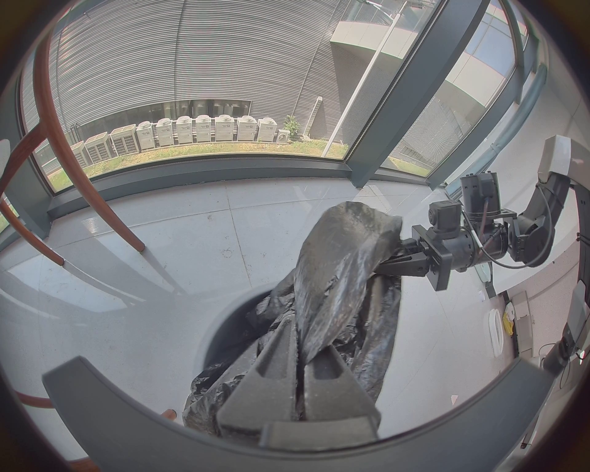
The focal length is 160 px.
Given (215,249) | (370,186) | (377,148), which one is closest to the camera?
(215,249)

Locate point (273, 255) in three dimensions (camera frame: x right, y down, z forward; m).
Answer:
(-0.064, 0.057, 0.464)

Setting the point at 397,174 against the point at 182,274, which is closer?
the point at 182,274

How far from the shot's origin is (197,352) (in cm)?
27.4

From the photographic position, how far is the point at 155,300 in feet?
0.96

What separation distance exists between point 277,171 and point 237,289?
47.5 centimetres

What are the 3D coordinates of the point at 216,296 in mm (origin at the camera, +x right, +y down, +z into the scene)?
(-192, 148, 355)

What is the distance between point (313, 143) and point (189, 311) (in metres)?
0.79

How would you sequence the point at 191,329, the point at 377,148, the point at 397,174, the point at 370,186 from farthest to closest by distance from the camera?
the point at 397,174, the point at 370,186, the point at 377,148, the point at 191,329

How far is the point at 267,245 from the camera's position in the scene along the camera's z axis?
1.561 ft

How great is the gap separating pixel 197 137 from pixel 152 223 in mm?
331

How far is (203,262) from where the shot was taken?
1.266 feet

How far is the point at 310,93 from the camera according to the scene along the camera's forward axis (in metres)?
0.47

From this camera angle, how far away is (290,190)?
25.08 inches

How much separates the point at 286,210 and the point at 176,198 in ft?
1.25

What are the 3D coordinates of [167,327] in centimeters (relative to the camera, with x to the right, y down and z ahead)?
(-29.4, 20.9, 27.6)

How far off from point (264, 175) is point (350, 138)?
19.24 inches

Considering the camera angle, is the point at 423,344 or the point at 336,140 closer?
the point at 423,344

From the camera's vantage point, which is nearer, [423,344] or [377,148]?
[423,344]

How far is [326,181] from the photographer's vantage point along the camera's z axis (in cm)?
75.6

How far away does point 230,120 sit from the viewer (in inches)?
18.18

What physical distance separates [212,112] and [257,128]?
0.17m

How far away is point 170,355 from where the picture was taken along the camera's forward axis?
246 mm
